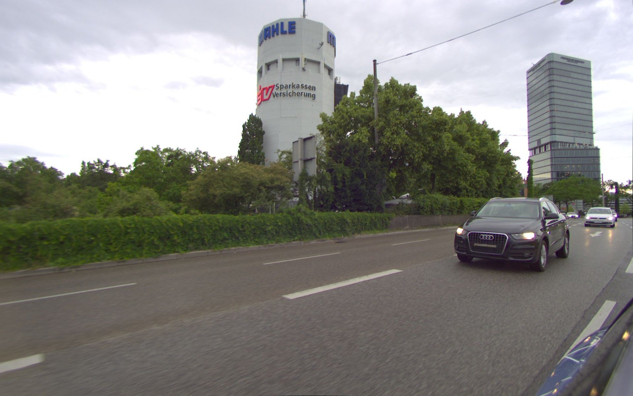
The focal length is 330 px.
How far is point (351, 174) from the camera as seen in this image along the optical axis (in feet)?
63.5

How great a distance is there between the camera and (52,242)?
28.4ft

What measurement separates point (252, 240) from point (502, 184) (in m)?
42.8

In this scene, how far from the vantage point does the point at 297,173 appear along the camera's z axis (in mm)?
16596

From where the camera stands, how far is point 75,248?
8.94 metres

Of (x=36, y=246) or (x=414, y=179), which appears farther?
(x=414, y=179)

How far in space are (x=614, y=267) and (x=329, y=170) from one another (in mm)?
12423

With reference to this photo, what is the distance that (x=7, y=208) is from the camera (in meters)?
9.78

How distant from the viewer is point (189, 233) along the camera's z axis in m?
11.0

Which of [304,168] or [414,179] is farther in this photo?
[414,179]

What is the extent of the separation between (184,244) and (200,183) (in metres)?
3.57

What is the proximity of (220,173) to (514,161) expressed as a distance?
43.1m

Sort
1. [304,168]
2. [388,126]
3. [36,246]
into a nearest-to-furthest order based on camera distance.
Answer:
[36,246]
[304,168]
[388,126]

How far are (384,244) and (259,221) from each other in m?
4.87

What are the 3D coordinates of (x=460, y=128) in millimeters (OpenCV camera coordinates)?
(13969, -5969, 30852)

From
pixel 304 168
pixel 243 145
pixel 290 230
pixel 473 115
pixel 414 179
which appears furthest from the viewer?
pixel 243 145

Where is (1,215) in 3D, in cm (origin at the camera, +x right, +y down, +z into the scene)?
(-906, 60, 953)

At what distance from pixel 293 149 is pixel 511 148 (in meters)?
40.7

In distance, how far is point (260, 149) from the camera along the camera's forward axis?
2204 inches

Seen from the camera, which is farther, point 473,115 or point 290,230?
point 473,115

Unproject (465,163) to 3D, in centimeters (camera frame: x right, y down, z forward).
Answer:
(1346, -258, 2879)

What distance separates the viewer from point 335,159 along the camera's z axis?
1975 cm

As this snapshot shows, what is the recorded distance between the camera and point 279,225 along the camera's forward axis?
13.5 metres
